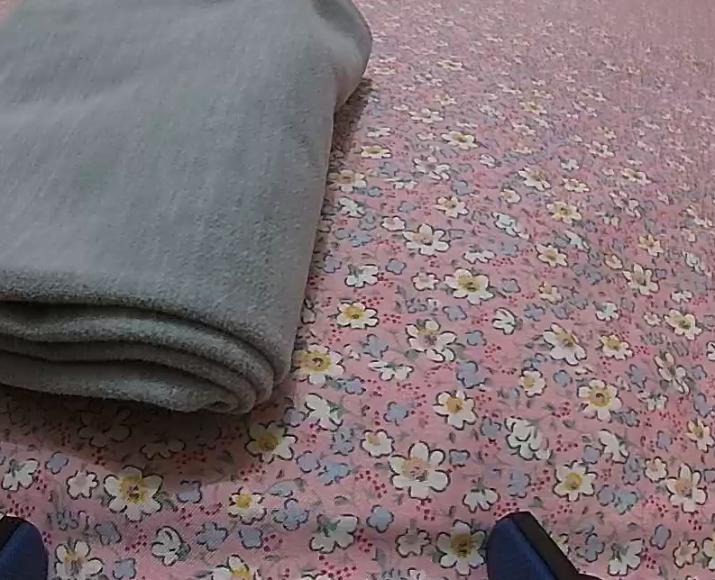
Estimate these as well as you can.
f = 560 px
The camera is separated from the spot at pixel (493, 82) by 9.2 inches.
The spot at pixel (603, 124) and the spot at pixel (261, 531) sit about 8.6 inches from each other.
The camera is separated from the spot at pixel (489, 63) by 9.8 inches.
